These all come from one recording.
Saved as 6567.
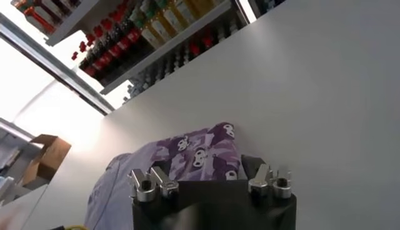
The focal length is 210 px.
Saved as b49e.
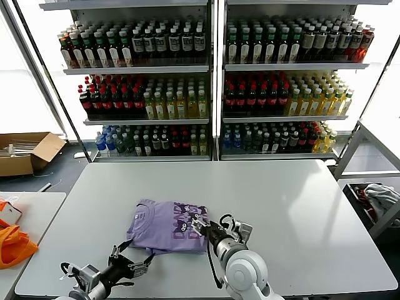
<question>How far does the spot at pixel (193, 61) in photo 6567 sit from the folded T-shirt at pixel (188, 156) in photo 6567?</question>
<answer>30.4 centimetres.</answer>
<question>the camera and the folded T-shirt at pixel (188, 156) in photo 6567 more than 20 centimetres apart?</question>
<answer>Yes.</answer>
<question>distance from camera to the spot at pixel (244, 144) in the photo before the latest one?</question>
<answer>25.2 centimetres.</answer>
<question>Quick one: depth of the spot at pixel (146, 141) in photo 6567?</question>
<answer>40.0 centimetres.</answer>
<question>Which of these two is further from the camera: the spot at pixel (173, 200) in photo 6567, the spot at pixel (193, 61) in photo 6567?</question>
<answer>The spot at pixel (193, 61) in photo 6567.</answer>
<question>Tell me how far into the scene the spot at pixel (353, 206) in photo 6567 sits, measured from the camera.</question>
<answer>15.7 centimetres.</answer>
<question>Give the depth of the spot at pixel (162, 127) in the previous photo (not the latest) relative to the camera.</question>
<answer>39.6 centimetres.</answer>
